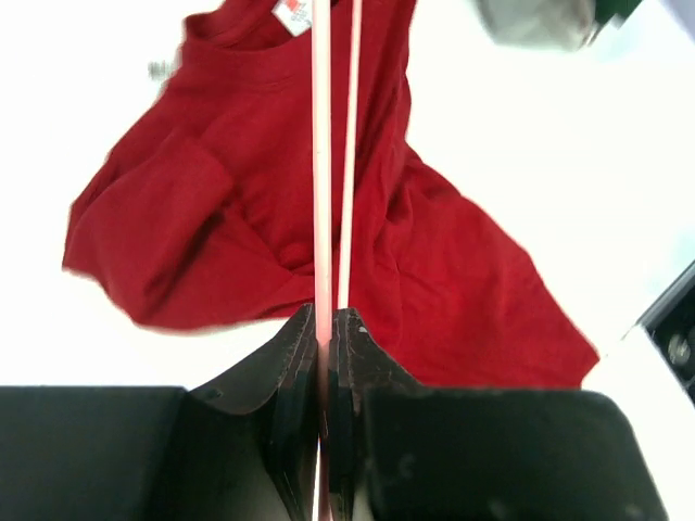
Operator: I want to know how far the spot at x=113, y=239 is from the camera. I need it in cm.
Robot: About 27.1 cm.
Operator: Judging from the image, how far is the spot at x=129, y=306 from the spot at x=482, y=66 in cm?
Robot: About 40.6 cm.
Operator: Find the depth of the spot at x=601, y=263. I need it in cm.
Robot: About 44.0 cm.
